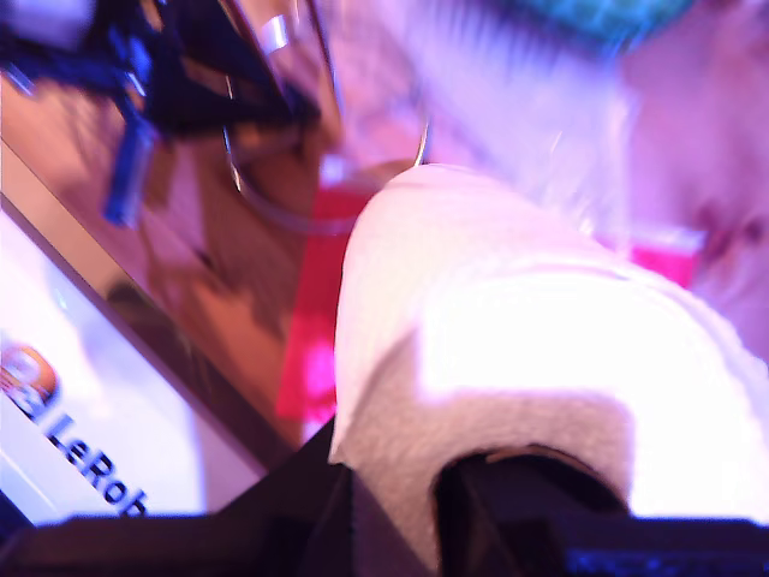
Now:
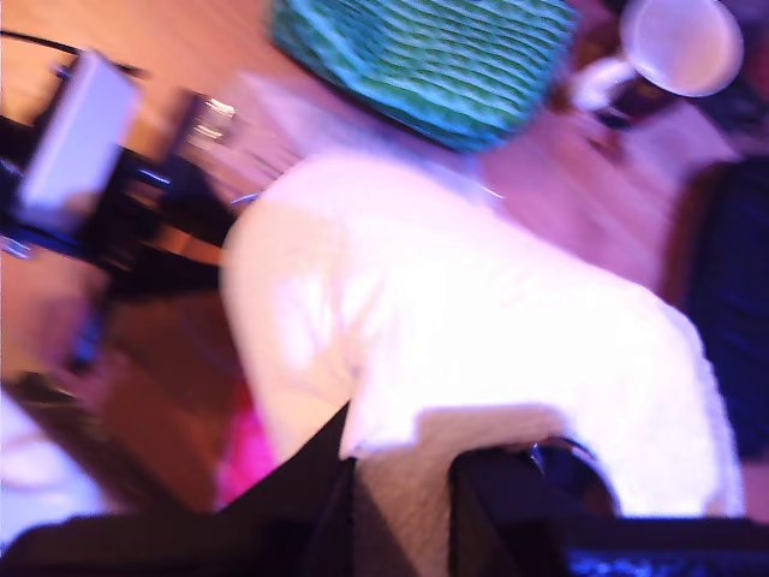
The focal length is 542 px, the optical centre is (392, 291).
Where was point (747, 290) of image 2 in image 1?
out of view
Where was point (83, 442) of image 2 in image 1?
[173, 359]
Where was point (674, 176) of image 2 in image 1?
out of view
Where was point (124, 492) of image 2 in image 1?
[212, 411]
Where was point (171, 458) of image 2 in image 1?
[258, 381]
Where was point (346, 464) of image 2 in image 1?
on the gripper
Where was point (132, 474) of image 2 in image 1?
[221, 394]
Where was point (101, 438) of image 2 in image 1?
[190, 355]
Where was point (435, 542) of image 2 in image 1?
moved
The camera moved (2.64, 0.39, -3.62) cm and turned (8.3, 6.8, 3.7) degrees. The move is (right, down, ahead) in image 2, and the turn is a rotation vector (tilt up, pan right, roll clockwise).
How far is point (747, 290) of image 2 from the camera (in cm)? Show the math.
Match in image 1: out of view, so can't triangulate
Depth ≈ 40.0 cm
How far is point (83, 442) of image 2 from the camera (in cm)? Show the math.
Match in image 1: (173, 359)
Lens distortion: small
With the camera's turn undone = (173, 359) rotated by (-8.3, -6.8, -3.7) degrees = (93, 465)
Shift in y = 465 - 442 = 23 px
Pixels from centre = 465 - 291 = 174 px
Depth = (focal length × move down - pixels from centre × move ahead) / shift = (542 × 0.39 - 174 × (-3.62)) / 23 = (211.38 - (-629.88)) / 23 = 841.26 / 23 = 36.6 cm
